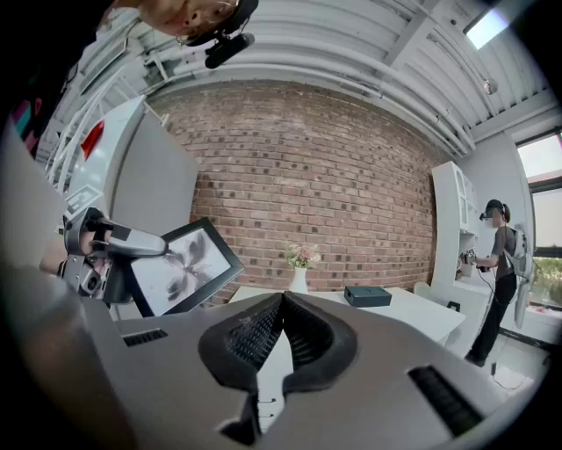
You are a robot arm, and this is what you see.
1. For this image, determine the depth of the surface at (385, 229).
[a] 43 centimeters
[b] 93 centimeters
b
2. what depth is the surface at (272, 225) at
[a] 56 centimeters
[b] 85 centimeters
b
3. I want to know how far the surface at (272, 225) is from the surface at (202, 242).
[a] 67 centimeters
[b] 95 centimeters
a
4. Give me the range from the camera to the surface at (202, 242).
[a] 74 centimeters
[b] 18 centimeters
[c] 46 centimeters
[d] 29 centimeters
b
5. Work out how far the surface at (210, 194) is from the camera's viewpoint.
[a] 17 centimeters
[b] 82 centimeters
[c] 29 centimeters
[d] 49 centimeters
b
